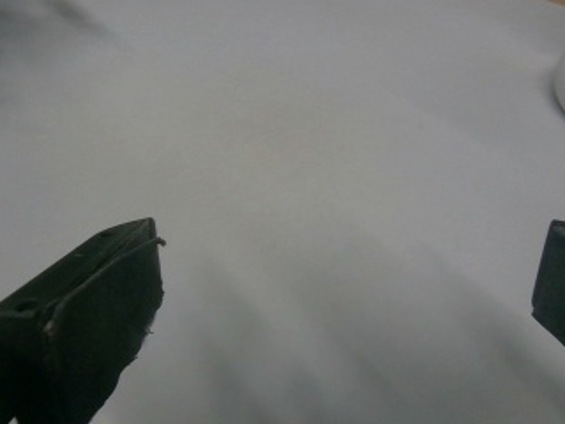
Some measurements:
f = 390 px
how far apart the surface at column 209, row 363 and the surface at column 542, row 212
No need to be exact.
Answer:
16cm
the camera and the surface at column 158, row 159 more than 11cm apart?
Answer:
yes
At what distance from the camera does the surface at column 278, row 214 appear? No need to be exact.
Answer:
18cm
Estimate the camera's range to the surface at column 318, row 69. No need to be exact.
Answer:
27cm
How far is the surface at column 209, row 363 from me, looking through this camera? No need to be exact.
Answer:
14cm
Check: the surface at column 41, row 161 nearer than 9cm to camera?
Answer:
no
